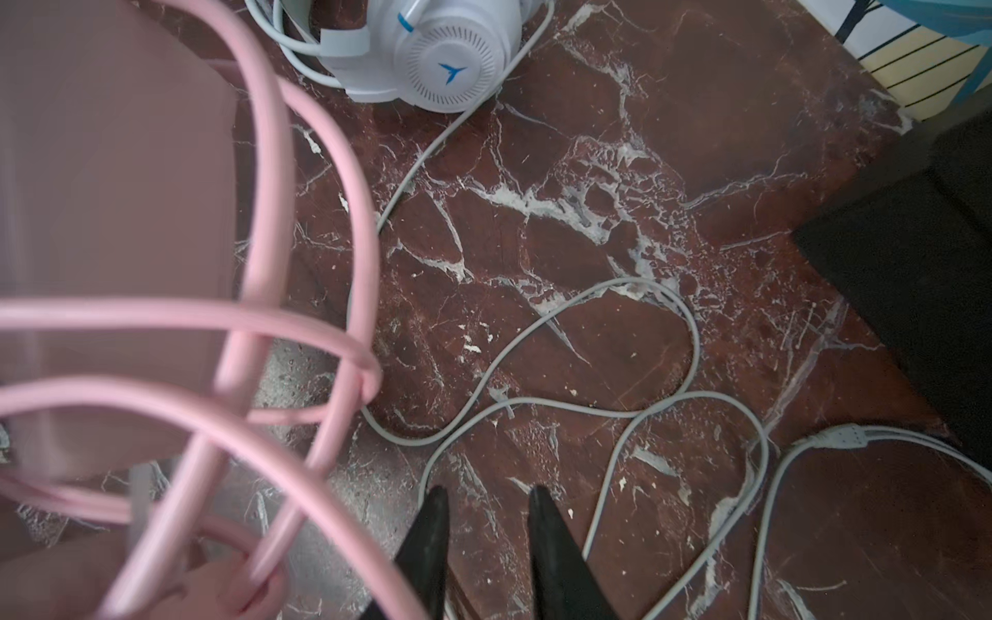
1. Estimate the vertical offset, in the gripper's own frame, from the end-effector axis to the white headphones @ (445, 53).
[A] 119 millimetres down
[B] 119 millimetres up
[B] 119 millimetres up
2. How far forward of the tool tip is the white headphones @ (445, 53), along the tool axis?
[A] 559 millimetres
[B] 330 millimetres
[C] 195 millimetres
[D] 115 millimetres
[C] 195 millimetres
3. Should the end effector go left or right so it's aligned with the white headphones @ (445, 53)?
[A] right
[B] left
[B] left
